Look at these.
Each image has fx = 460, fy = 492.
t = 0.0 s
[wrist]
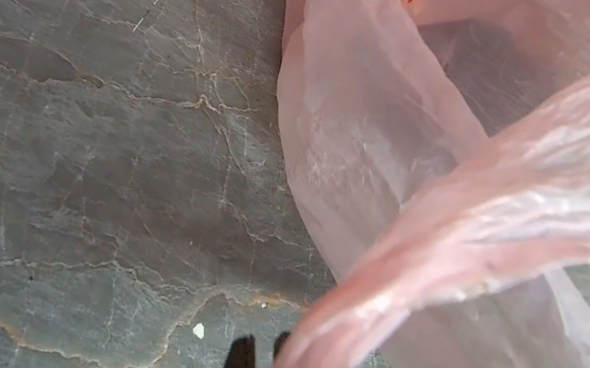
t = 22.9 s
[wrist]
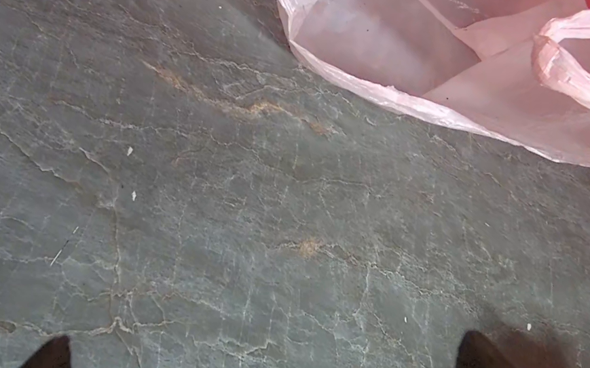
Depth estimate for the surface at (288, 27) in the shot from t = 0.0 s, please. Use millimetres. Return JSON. {"estimate_mm": 286}
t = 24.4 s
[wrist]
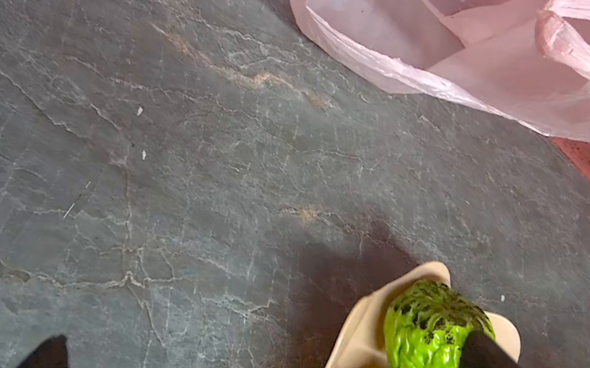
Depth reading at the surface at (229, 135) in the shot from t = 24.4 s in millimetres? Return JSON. {"estimate_mm": 352}
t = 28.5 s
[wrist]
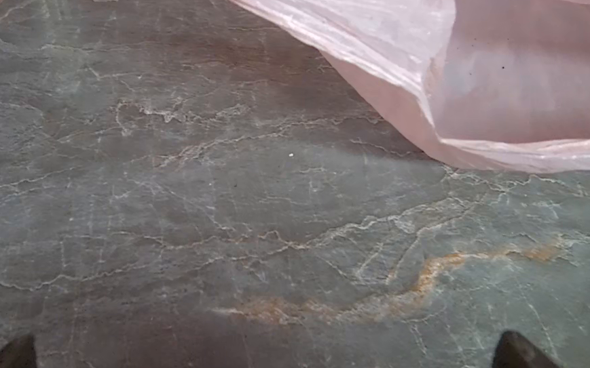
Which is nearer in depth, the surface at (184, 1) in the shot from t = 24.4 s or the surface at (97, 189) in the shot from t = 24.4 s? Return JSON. {"estimate": "surface at (97, 189) in the shot from t = 24.4 s"}
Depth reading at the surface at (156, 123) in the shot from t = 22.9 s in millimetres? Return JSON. {"estimate_mm": 328}
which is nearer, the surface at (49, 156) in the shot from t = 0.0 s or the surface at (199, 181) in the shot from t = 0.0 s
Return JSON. {"estimate": "surface at (49, 156) in the shot from t = 0.0 s"}
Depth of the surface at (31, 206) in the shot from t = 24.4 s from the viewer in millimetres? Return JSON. {"estimate_mm": 258}
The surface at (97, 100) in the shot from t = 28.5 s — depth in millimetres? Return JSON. {"estimate_mm": 271}
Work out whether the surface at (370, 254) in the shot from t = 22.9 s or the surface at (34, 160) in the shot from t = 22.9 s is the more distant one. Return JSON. {"estimate": "surface at (370, 254) in the shot from t = 22.9 s"}
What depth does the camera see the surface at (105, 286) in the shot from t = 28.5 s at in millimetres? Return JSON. {"estimate_mm": 208}
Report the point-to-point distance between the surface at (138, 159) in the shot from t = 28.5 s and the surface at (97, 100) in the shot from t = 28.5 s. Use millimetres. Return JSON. {"estimate_mm": 54}
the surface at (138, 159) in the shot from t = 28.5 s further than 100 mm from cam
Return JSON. {"estimate": true}
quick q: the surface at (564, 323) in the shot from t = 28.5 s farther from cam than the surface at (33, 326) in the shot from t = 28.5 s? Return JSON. {"estimate": true}
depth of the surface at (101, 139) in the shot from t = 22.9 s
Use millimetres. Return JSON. {"estimate_mm": 303}
